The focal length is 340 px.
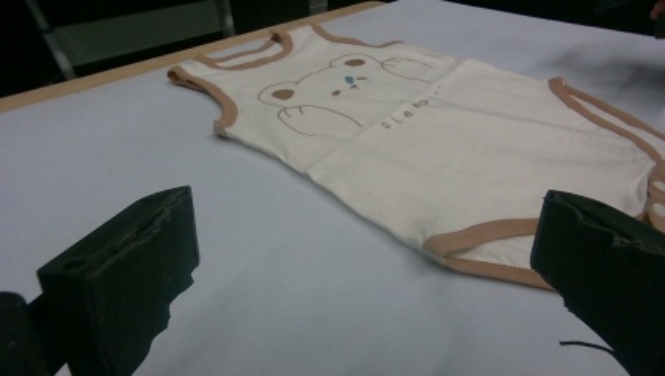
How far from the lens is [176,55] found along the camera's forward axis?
0.480 metres

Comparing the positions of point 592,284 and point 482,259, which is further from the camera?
point 482,259

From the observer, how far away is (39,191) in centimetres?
22.4

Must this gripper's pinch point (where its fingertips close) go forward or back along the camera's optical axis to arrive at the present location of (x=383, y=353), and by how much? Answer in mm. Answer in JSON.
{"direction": "forward", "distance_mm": 30}

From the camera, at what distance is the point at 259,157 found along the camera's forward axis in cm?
25.0

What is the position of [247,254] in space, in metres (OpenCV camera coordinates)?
(-0.046, 0.036, 0.183)

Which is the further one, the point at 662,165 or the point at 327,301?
the point at 662,165

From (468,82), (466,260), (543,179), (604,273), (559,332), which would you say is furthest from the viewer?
(468,82)

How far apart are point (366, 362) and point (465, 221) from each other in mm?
101

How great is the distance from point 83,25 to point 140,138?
1586 mm

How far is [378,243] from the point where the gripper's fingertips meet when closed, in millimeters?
79

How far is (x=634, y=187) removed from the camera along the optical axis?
220mm

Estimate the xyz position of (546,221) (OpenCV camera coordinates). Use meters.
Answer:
(0.051, 0.008, 0.081)

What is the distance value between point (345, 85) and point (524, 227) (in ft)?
0.715

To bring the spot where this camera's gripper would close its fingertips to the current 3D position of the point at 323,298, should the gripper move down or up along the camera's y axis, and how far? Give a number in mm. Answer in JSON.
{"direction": "down", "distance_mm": 45}

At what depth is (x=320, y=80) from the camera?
0.352 m

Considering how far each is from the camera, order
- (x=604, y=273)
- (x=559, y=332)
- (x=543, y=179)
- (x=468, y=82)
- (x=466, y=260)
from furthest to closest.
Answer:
(x=468, y=82) > (x=543, y=179) > (x=466, y=260) > (x=559, y=332) > (x=604, y=273)

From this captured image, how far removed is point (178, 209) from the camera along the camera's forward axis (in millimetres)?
77

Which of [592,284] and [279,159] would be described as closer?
[592,284]

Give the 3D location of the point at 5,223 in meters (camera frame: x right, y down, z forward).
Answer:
(-0.195, 0.021, 0.202)

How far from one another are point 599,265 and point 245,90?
321 millimetres

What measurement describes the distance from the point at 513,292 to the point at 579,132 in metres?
0.184

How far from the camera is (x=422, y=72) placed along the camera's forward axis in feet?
1.210

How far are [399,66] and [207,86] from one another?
0.206m

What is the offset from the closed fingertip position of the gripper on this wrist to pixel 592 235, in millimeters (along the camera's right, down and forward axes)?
(44, 2, -44)

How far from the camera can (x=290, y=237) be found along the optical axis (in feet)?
0.631

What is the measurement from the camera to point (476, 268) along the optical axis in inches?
6.82
